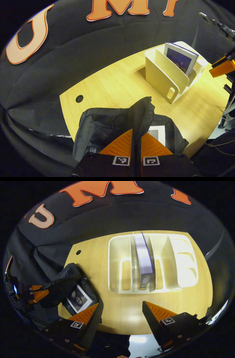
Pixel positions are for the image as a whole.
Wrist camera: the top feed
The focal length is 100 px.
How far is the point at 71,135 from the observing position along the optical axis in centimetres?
42.6

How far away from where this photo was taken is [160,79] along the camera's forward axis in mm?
404

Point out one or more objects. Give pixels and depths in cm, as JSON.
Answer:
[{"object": "small square black-and-white marker", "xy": [121, 160], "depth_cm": 5.7}, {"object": "book", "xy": [181, 58], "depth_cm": 34.3}, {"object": "bag", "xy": [99, 124], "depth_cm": 36.2}]

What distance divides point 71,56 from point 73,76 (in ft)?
0.594

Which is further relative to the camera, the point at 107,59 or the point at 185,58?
the point at 107,59

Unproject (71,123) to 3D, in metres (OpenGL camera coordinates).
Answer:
(-0.283, -0.228, -0.479)

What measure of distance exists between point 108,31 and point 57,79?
458mm

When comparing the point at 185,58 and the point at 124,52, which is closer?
the point at 185,58

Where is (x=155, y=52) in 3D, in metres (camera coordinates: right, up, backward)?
(0.194, 0.223, -0.439)

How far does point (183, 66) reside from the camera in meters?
0.356

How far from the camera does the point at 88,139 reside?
31.7 cm

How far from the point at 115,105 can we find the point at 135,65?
37.3 centimetres

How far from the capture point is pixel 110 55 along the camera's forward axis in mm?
620

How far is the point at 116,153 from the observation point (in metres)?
0.072

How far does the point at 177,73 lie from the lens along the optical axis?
14.96 inches

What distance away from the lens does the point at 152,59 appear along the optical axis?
47.0 cm

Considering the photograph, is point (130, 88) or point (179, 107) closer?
point (179, 107)

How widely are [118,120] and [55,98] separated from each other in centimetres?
60.1
